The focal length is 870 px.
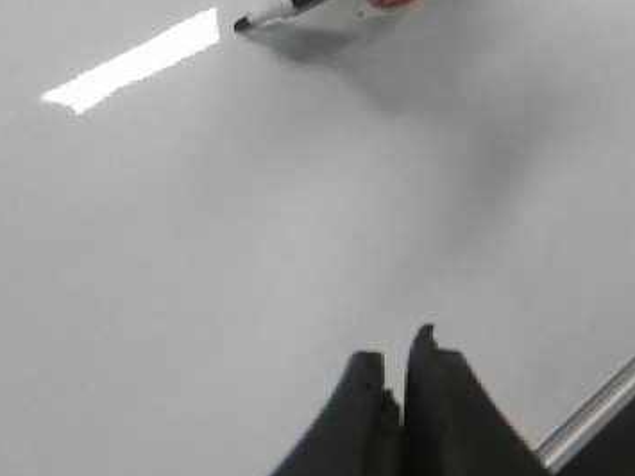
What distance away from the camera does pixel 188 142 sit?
0.38 metres

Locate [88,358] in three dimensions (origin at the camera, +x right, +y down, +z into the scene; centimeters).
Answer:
(-9.1, 4.8, 36.8)

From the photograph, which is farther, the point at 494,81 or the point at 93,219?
the point at 494,81

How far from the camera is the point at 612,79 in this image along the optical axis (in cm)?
46.0

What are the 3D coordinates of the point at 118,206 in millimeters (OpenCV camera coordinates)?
(-81, -13, 373)

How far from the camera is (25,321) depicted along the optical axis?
1.181 ft

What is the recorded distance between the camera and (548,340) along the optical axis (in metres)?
0.45

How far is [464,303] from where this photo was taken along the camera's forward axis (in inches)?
17.05

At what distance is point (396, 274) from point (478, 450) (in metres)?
0.33

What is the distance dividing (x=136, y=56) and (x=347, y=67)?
0.313ft

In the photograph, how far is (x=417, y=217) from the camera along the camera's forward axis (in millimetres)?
423

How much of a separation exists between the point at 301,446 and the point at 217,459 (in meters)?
0.30

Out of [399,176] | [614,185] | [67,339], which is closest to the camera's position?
[67,339]

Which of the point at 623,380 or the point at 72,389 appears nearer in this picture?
the point at 72,389

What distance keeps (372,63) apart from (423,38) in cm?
3.0

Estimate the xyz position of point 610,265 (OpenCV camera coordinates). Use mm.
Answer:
(159, 15, 464)

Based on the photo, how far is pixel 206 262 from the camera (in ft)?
1.27

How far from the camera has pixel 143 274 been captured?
1.235 feet

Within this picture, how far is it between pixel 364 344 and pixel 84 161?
0.486 feet

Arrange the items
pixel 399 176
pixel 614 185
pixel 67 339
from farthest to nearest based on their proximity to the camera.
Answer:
pixel 614 185, pixel 399 176, pixel 67 339

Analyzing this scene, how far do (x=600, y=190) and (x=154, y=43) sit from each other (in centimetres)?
24.1

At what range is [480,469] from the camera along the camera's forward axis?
0.09m

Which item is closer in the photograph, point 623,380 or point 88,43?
point 88,43
